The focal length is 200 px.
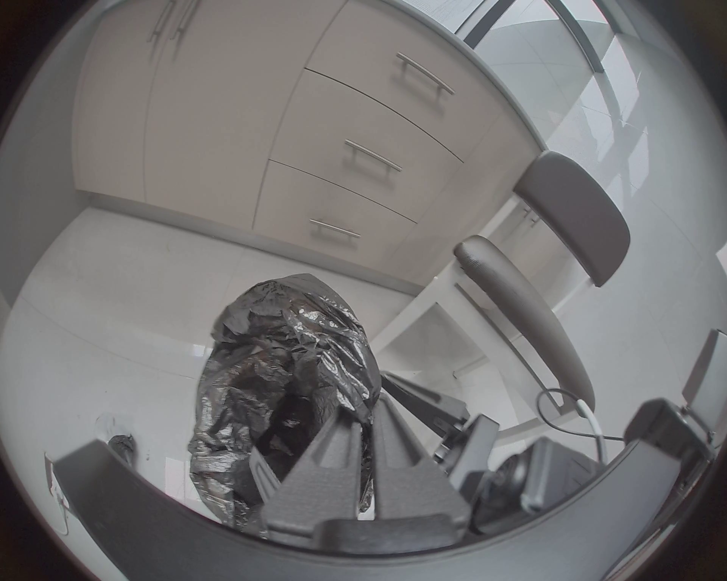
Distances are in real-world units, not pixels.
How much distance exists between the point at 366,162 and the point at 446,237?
14.77 inches

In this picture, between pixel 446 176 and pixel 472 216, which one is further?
pixel 472 216

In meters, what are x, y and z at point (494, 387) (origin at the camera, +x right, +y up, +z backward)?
(0.657, -0.487, -0.806)

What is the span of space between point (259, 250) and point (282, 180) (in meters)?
0.303

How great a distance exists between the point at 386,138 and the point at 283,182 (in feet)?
0.904

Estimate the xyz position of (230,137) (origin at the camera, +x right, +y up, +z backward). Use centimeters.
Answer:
(-31.0, 35.4, -32.4)

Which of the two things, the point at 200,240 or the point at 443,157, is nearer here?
the point at 443,157

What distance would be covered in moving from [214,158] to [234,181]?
8.1cm

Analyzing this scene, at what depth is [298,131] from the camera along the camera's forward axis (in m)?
0.351

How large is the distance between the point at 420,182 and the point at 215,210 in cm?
58.2

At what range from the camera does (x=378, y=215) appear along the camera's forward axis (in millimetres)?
550

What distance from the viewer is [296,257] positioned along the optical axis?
0.698m

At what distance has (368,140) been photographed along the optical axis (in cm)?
38.8

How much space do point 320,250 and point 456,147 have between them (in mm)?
498

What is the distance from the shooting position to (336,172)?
1.443 ft

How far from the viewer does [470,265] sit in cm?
22.8

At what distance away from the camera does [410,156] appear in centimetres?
42.4

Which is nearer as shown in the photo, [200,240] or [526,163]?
[526,163]

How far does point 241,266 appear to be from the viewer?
565 mm

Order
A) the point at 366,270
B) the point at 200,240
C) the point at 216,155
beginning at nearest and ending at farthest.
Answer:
the point at 216,155, the point at 200,240, the point at 366,270

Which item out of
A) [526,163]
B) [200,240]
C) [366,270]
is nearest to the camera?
[526,163]

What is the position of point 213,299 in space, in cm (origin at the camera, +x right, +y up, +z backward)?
(-40.6, -2.3, -45.0)

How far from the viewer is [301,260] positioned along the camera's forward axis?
0.711 meters
